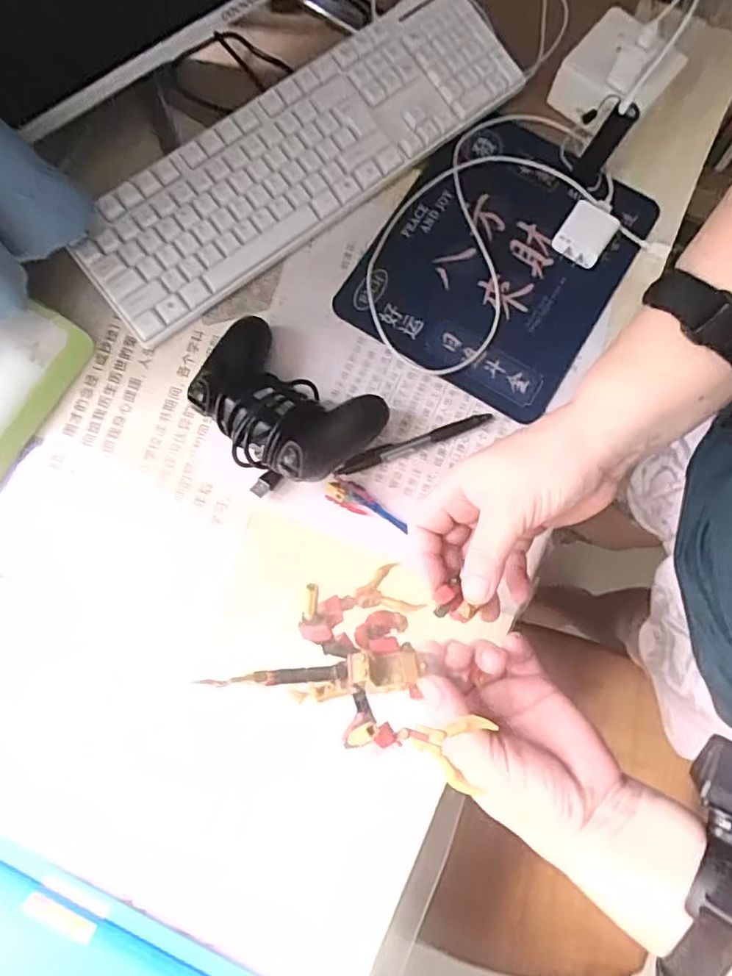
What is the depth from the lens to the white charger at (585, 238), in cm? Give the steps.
Opposite edges: (600, 204), (563, 257)
Actual span across the line of sight ~ 5.8 cm
Span in the image = sqrt((600 - 563)**2 + (257 - 204)**2) = 65 px
Focal length ~ 590 px
Distance = focal length * actual span / span in the image = 590 * 5.8 / 65 = 52.6 cm
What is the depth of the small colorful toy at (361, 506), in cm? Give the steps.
Opposite edges: (326, 485), (407, 526)
Actual span across the line of sight ~ 7.4 cm
Span in the image = sqrt((407 - 326)**2 + (526 - 485)**2) = 91 px
Distance = focal length * actual span / span in the image = 590 * 7.4 / 91 = 48.0 cm
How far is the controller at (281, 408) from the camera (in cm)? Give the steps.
Opposite edges: (209, 353), (360, 453)
Actual span across the line of sight ~ 14.4 cm
Span in the image = sqrt((360 - 209)**2 + (453 - 353)**2) = 181 px
Distance = focal length * actual span / span in the image = 590 * 14.4 / 181 = 46.9 cm
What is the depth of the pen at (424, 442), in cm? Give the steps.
Opposite edges: (337, 471), (491, 413)
Actual span across the line of sight ~ 14.0 cm
Span in the image = sqrt((491 - 337)**2 + (471 - 413)**2) = 165 px
Distance = focal length * actual span / span in the image = 590 * 14.0 / 165 = 50.1 cm
